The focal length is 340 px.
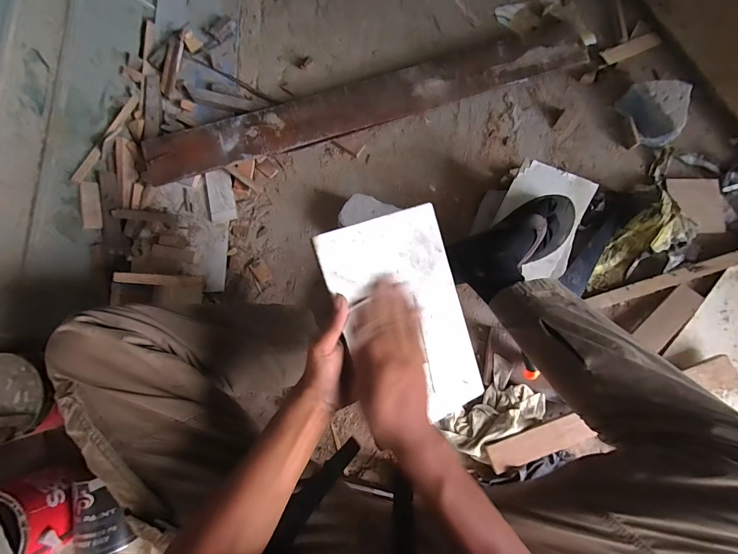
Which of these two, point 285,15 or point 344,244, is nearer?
point 344,244

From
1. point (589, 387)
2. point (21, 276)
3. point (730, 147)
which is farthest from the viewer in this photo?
point (730, 147)

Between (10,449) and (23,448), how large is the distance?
18 millimetres

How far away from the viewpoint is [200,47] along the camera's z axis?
882 millimetres

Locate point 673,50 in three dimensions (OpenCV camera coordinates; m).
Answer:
(0.752, -0.561, 0.847)

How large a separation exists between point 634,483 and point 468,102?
81.5cm

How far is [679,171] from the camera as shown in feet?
2.64

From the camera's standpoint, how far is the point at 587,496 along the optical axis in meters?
0.36

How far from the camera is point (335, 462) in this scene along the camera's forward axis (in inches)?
17.90

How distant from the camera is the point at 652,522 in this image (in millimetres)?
337

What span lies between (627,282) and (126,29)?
52.74 inches

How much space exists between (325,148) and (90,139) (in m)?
0.54

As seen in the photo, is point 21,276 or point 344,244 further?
point 21,276

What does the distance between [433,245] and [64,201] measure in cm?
79.6

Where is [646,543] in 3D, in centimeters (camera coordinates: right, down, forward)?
(26.9, 25.8, 33.2)

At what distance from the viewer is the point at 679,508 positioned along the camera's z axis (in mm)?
335

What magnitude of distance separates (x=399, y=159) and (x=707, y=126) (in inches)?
28.78

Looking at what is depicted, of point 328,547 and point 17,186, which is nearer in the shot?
point 328,547

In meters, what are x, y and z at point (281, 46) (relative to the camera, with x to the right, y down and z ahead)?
(-0.229, -0.601, 0.894)

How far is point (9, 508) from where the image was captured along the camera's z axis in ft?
1.79

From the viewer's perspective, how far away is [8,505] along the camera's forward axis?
547 millimetres

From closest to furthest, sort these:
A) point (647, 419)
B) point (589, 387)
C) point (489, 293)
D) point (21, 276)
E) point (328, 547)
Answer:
point (328, 547) < point (647, 419) < point (589, 387) < point (489, 293) < point (21, 276)

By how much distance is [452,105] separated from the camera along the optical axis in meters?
0.84
